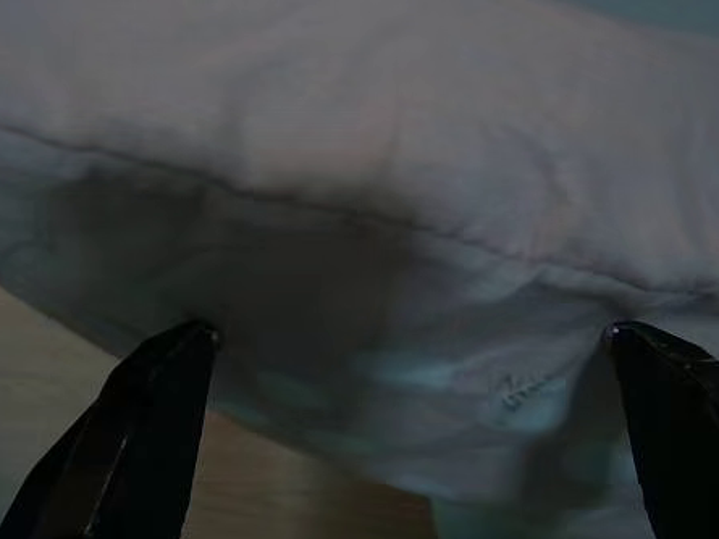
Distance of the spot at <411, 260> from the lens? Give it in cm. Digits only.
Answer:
9.3
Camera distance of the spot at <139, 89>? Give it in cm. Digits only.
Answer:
8.7
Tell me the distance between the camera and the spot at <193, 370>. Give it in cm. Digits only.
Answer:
9.4
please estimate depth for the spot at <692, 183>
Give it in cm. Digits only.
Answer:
11.1
